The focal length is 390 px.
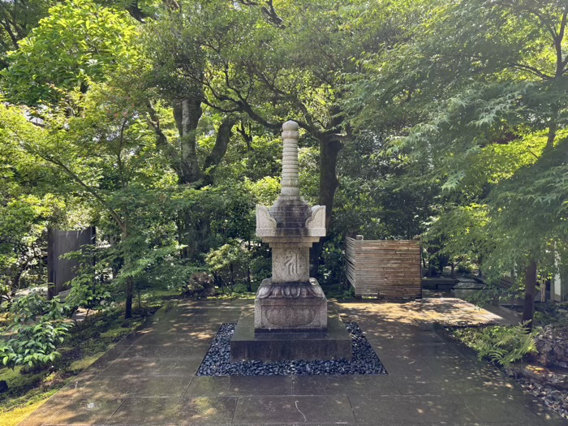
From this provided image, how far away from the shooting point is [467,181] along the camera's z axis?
6133 millimetres

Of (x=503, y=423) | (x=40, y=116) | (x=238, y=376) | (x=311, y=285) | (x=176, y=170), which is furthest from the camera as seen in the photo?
(x=176, y=170)

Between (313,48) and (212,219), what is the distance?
546cm

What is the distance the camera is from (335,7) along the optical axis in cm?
899

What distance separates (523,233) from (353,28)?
5.87 meters

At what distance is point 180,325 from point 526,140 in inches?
281

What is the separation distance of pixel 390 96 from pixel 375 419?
507cm

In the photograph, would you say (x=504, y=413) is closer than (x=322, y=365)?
Yes

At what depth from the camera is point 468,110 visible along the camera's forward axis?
203 inches

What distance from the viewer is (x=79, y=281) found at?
287 inches

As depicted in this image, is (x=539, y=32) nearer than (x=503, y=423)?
No

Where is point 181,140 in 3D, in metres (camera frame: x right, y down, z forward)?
(-2.98, -2.10, 11.22)

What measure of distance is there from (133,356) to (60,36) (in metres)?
7.89

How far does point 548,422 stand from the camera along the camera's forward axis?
4.17 meters

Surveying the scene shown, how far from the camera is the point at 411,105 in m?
6.69

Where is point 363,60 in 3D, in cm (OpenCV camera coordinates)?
(172, -329, 833)

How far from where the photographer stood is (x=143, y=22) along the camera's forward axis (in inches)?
517

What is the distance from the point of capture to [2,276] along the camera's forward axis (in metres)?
7.85

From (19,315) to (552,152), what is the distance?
322 inches

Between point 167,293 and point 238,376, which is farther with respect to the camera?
point 167,293

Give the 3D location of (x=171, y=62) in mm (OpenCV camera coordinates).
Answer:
(-2616, -3513, 9000)

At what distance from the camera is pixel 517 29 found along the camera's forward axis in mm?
5949

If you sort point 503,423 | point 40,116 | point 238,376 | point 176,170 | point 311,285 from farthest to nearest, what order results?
point 176,170
point 40,116
point 311,285
point 238,376
point 503,423
